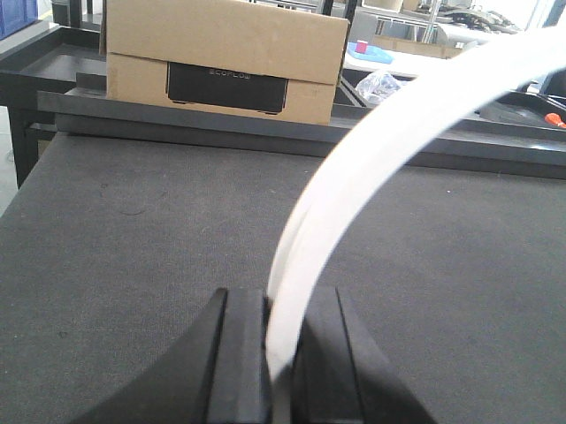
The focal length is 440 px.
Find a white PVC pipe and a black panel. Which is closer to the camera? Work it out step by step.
White PVC pipe: pixel (388, 124), depth ≈ 8.5 cm
Black panel: pixel (226, 83), depth ≈ 88.4 cm
Compare the depths: 8.5 < 88.4
Answer: white PVC pipe
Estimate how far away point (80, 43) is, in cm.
168.3
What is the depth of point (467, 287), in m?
0.656
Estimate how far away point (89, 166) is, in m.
0.776
